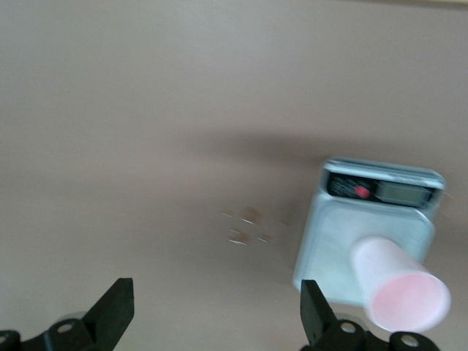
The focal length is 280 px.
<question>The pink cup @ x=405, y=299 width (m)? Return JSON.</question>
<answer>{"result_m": 0.074}</answer>
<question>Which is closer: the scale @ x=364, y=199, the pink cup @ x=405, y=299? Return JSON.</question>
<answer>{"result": "pink cup"}</answer>
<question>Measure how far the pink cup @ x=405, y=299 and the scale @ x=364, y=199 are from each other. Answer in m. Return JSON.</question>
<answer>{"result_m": 0.117}</answer>
